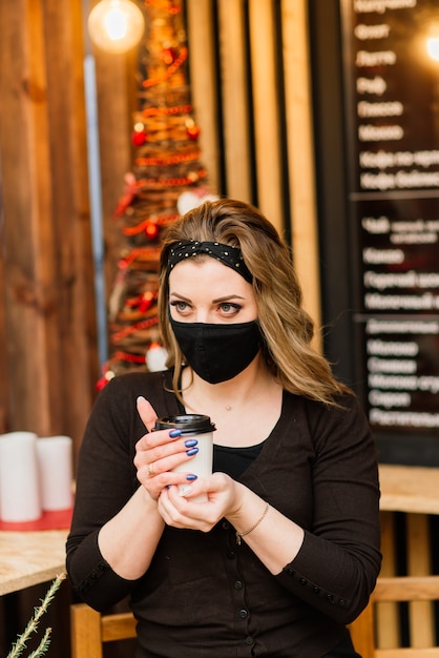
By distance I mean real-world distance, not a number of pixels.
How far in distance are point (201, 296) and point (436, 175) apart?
202 centimetres

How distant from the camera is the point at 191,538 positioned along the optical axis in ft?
11.0

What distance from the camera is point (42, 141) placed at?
224 inches

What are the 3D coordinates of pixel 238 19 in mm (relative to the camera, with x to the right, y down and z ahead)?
(64, -1018, 5589)

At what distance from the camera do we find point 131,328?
16.2ft

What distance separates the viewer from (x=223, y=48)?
5.66 m

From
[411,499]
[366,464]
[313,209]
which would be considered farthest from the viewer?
[313,209]

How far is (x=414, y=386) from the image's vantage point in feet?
17.4

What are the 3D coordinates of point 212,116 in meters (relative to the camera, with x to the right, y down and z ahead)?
(-0.02, -0.71, 5.70)

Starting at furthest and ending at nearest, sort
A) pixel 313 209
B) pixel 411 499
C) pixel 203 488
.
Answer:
pixel 313 209 → pixel 411 499 → pixel 203 488

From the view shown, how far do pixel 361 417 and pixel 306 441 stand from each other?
17cm

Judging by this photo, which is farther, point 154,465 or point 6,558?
point 6,558

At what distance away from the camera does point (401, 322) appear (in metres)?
5.29

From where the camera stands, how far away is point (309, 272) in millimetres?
5474

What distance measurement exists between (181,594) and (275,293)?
62cm

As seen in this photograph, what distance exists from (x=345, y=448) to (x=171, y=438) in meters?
0.68

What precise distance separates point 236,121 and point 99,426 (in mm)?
2378

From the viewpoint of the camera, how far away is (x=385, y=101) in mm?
5243

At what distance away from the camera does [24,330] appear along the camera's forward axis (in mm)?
5807

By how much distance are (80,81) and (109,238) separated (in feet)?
1.81

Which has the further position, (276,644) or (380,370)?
(380,370)

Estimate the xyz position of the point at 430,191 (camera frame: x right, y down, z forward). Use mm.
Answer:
(642, -418, 5183)

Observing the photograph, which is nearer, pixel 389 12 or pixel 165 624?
pixel 165 624
